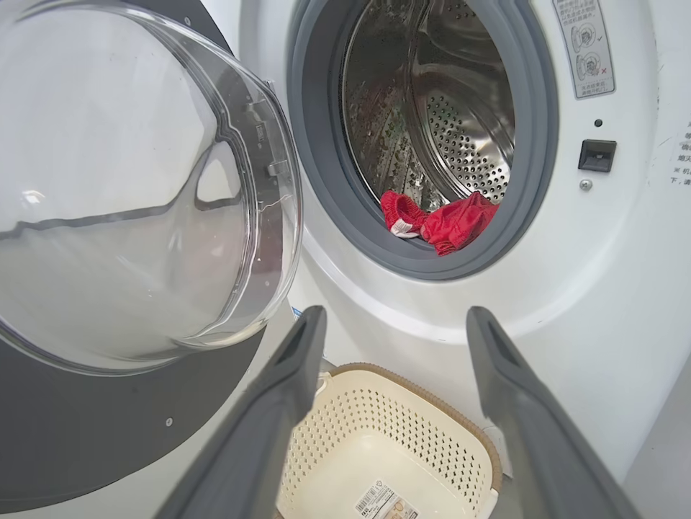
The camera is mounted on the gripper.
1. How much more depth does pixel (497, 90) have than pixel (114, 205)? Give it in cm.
40.3 centimeters
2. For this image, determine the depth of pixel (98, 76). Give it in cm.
25.2 centimeters
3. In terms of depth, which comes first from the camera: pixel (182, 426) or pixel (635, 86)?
Pixel (635, 86)
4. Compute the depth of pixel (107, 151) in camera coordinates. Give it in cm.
25.3 centimeters
